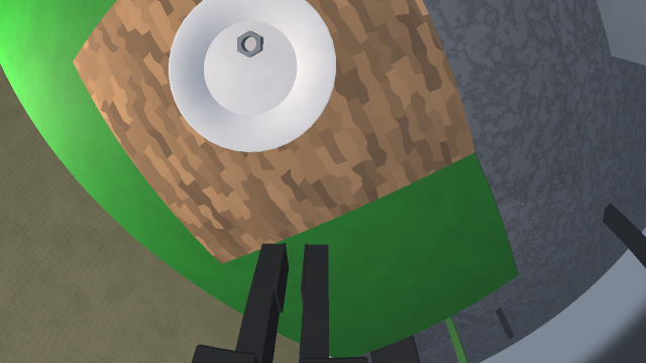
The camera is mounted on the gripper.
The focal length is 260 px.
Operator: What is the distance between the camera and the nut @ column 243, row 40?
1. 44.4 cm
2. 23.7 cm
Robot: 2
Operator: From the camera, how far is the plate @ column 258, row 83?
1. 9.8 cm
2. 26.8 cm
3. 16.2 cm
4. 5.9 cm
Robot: 2
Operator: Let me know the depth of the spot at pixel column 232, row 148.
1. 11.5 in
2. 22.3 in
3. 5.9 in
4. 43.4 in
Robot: 1
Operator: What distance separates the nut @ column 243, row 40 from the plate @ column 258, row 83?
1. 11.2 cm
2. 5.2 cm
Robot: 2
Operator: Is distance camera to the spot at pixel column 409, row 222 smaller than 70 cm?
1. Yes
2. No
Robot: 1
